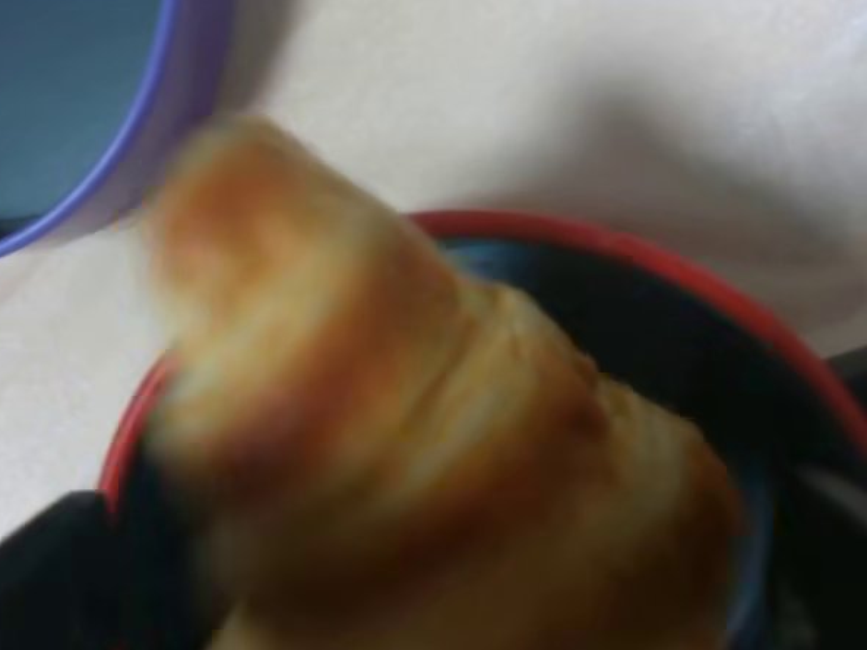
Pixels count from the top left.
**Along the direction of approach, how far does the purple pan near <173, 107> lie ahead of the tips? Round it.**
Roughly 10 cm.

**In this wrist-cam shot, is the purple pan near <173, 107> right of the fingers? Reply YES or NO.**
NO

